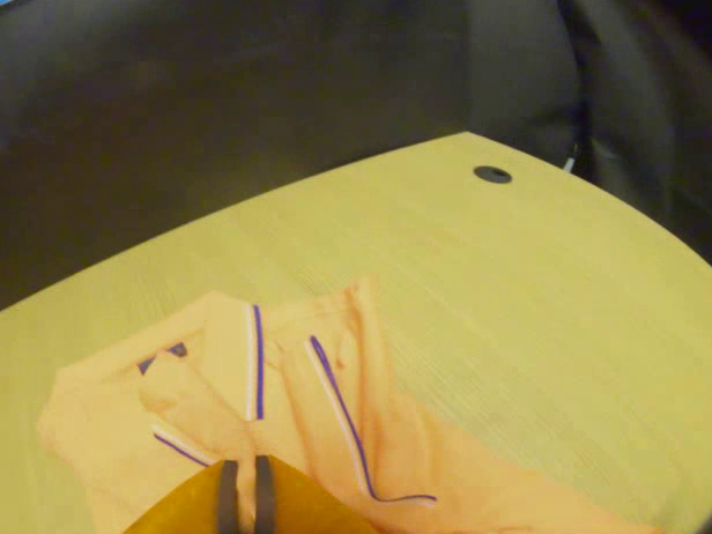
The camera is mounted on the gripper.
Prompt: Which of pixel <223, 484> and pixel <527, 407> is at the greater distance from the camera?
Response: pixel <527, 407>

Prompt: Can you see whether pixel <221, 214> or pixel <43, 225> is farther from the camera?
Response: pixel <221, 214>

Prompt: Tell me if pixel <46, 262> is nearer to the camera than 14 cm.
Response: no

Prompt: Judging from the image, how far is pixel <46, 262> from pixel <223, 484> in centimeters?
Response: 37.4

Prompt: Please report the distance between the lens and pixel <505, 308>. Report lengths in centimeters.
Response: 28.8

